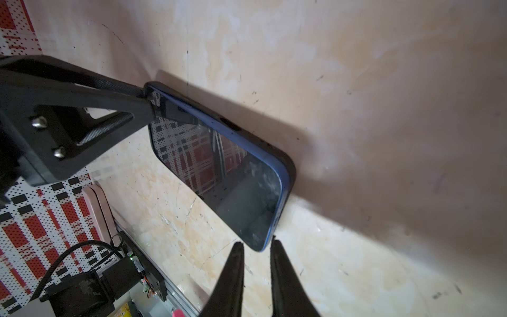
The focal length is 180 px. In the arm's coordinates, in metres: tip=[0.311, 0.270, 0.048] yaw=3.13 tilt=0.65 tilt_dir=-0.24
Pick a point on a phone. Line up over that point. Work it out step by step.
Phone: pixel (240, 174)
Spot straight below the gripper: (275, 231)
Offset right in the image: about -0.026 m
Offset up in the image: about 0.030 m
Image right, in the arm's axes = (cos(yaw), sin(yaw)) = (cos(3.13), sin(3.13)) = (-1.000, 0.012)
Image up, in the arm's axes = (-sin(yaw), cos(yaw)) = (-0.012, -1.000)
Move = offset right * image right + offset up * image up = -0.026 * (-1.000, 0.012) + 0.030 * (-0.012, -1.000) = (0.026, -0.030) m
Goal = tip + move = (0.311, 0.270) + (0.026, -0.030) = (0.337, 0.240) m
Length of the move = sqrt(0.026^2 + (-0.030)^2) = 0.040 m
Lined up to begin with (within 0.02 m)? 0.040 >= 0.02, so no
